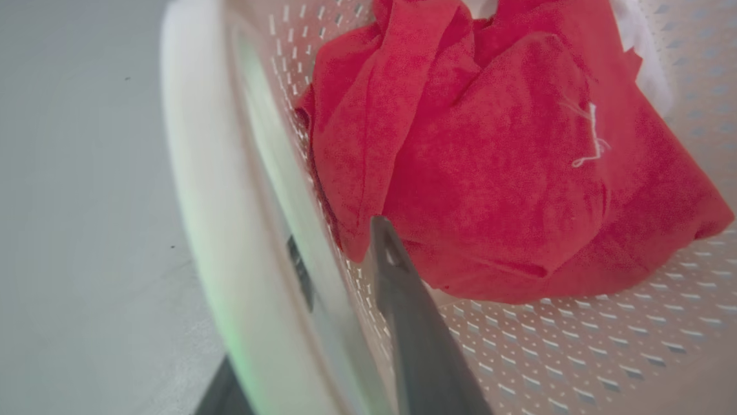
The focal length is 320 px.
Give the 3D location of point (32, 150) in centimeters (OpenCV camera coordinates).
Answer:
(-22.7, -3.9, 19.7)

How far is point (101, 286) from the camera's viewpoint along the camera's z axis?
8.00 inches

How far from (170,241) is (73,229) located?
6.7cm

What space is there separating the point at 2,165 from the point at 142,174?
0.326ft

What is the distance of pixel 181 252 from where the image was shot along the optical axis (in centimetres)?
20.9

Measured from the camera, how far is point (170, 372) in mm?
202

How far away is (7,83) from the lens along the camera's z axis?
0.193m

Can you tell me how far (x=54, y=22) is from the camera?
0.195 m

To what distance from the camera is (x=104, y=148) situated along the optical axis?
202mm

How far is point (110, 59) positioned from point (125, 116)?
0.130 feet

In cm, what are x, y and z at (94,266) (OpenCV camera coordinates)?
(-18.5, 4.0, 20.3)

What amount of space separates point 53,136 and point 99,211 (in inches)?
2.35

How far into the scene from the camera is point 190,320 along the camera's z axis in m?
0.203

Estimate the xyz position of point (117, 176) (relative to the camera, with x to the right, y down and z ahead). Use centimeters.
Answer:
(-16.9, -2.1, 20.4)

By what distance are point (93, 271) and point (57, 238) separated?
33mm

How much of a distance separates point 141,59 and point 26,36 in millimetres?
83

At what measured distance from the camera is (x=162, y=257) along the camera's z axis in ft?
0.684

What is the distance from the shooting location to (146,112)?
20.4cm
